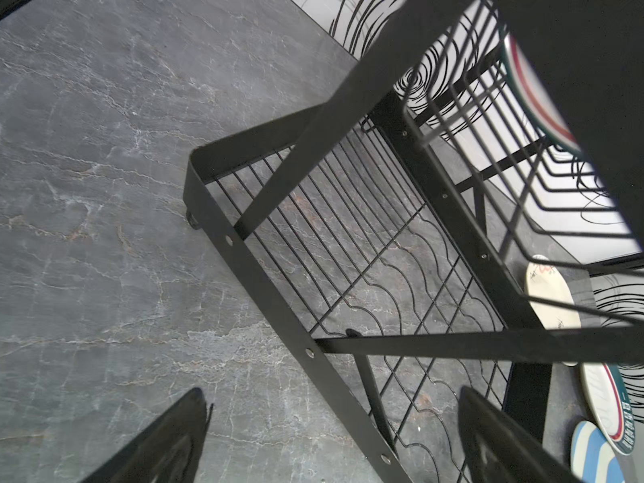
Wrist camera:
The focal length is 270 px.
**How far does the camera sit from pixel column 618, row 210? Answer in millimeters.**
59 mm

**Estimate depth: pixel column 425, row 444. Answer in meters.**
0.290 m

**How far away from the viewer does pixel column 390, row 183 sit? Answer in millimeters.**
379 mm

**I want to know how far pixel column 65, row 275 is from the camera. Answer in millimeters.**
190 mm

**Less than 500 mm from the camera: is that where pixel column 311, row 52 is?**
Yes

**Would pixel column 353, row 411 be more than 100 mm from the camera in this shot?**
Yes

